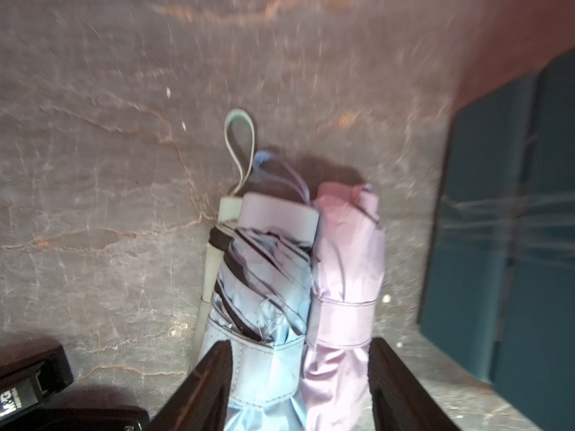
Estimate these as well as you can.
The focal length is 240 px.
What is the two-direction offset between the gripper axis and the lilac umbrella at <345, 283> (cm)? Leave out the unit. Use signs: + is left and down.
(-3.1, 2.6)
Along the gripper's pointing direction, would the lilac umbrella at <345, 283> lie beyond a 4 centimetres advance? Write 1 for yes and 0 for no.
1
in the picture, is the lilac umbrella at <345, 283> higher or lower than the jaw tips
higher
